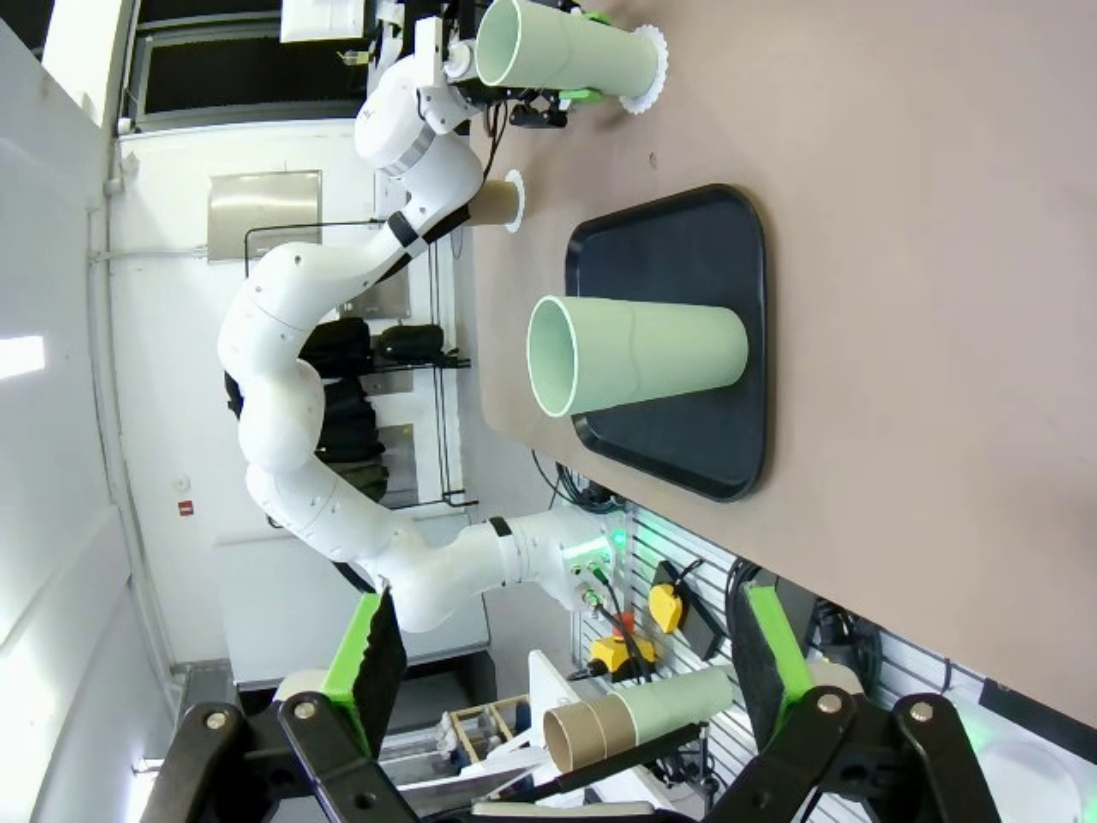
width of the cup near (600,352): 2.8 in.
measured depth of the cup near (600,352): 16.1 in.
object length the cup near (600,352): 6.8 in.
